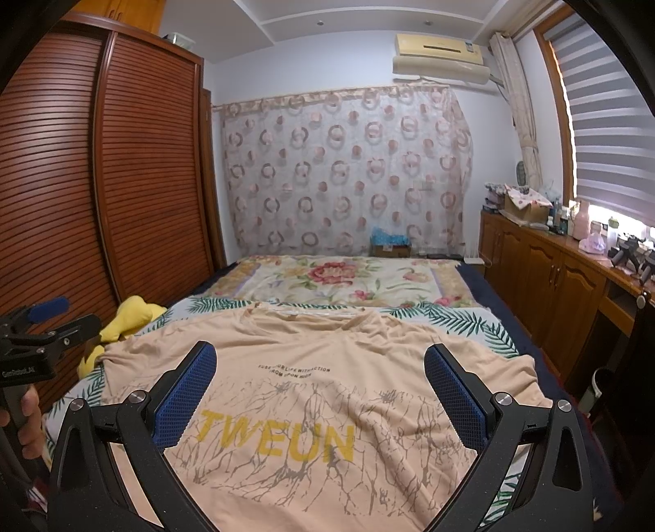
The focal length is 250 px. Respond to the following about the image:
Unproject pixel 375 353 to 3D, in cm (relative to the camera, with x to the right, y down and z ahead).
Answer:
(7.7, 11.5, 33.8)

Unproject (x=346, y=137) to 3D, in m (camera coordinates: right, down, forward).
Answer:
(0.223, -1.136, 1.924)

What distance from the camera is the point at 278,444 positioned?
0.21m

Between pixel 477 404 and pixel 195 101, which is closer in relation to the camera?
pixel 477 404

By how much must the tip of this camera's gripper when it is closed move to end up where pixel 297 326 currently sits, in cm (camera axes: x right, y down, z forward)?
(-3.9, 5.5, 28.2)

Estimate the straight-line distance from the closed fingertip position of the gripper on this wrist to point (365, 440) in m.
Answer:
0.16

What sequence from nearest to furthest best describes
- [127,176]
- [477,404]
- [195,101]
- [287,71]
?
[477,404] → [127,176] → [195,101] → [287,71]

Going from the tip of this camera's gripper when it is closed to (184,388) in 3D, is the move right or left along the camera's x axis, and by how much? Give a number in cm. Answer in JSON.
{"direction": "left", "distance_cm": 5.1}

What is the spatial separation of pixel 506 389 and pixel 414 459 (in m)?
0.15

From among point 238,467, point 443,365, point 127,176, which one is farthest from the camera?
point 127,176

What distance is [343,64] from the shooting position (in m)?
1.67

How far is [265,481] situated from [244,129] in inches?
97.52

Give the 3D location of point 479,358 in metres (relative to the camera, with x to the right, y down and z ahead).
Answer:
(0.220, 0.121, 0.284)

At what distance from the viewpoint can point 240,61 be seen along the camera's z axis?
1.77 metres

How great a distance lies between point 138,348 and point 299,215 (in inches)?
78.42

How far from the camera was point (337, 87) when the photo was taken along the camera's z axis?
1.77m

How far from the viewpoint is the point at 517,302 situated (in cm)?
134.4

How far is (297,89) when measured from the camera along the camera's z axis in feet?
5.99

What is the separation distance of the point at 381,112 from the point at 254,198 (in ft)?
4.54

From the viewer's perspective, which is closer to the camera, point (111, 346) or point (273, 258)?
point (111, 346)

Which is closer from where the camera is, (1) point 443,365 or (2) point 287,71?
(1) point 443,365

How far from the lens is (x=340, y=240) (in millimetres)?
2237

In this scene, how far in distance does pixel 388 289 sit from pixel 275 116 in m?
1.82

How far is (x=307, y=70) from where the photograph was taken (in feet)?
5.73

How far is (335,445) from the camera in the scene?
0.21 m

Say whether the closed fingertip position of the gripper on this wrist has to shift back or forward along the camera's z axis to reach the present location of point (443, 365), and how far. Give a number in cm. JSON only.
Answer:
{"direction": "back", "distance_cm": 4.3}

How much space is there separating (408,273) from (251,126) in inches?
73.87
